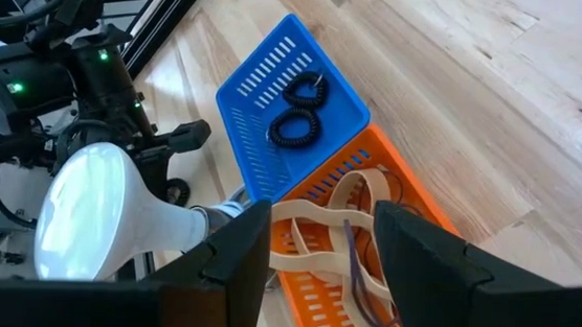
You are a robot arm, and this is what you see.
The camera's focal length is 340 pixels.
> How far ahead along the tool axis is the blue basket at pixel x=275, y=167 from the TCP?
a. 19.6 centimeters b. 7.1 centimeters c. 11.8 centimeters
a
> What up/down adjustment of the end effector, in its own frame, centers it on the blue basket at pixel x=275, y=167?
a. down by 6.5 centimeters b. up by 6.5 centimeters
a
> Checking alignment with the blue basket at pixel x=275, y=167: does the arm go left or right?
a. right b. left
b
